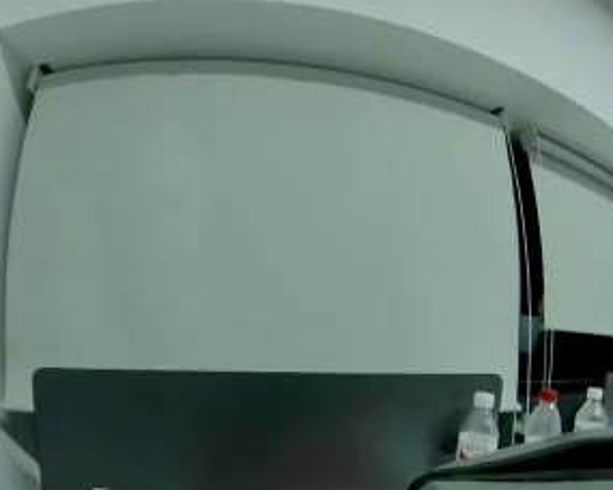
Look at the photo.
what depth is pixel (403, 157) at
Estimated at 831 millimetres.
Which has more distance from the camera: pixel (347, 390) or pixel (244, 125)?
The farther one is pixel (244, 125).
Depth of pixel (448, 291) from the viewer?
I'd estimate 762 millimetres.
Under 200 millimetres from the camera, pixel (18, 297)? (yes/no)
no
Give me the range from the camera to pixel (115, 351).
It's 564 millimetres away.
